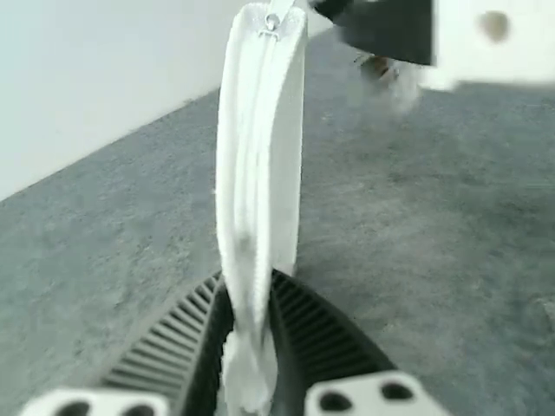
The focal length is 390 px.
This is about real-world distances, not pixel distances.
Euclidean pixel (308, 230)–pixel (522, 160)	17 centimetres
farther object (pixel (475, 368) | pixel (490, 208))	pixel (490, 208)
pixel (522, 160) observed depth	30 centimetres
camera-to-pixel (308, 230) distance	30 centimetres
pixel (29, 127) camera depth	41 centimetres
